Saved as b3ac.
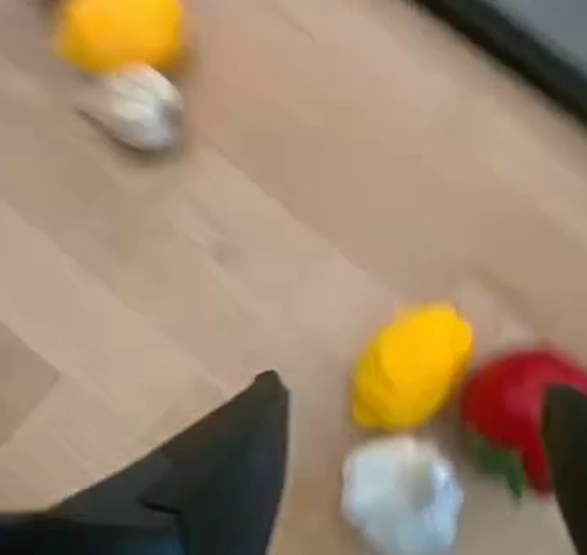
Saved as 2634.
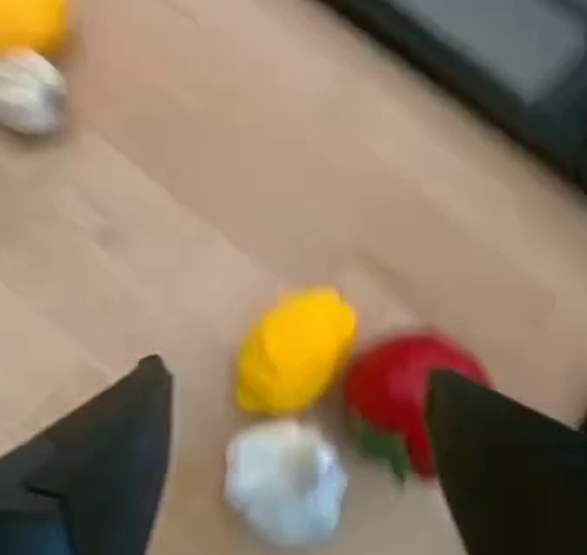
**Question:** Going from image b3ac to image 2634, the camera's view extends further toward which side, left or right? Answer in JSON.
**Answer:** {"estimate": "right"}

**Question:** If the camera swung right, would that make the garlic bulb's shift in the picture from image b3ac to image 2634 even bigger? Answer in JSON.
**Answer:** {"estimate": "yes"}

